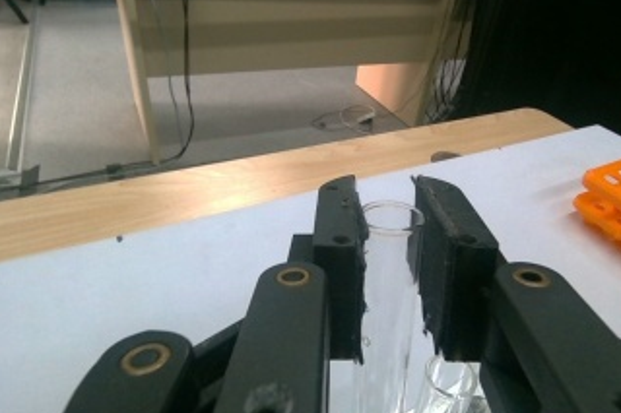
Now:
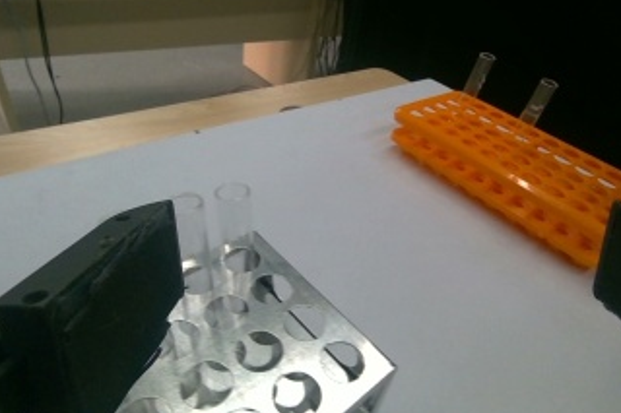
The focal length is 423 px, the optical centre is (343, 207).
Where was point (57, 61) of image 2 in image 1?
[194, 78]
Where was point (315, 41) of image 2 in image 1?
[433, 64]
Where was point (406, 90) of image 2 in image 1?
[573, 139]
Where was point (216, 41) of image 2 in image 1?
[336, 63]
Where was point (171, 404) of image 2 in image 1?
out of view
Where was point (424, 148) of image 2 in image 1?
[618, 222]
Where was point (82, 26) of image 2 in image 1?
[219, 47]
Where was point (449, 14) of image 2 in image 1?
[596, 42]
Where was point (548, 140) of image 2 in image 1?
out of view
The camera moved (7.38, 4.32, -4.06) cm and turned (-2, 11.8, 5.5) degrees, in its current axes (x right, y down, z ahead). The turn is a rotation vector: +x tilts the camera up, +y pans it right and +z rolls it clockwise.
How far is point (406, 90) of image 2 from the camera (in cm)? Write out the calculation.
In image 1: (573, 139)
Lens distortion: small
Without the rotation = (573, 139) rotated by (2, -11.8, -5.5) degrees = (464, 114)
Disparity in x = 464 - 406 = 58 px
Pixels from centre = 464 - 343 = 121 px
Depth = (focal length * move right - pixels from centre * move ahead) / disparity = (423 * 7.38 - 121 * (-4.06)) / 58 = (3121.74 - (-491.26)) / 58 = 3613 / 58 = 62.3 cm
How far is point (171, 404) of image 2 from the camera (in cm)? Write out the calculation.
In image 1: out of view, so can't triangulate
Estimated depth: about 14.4 cm
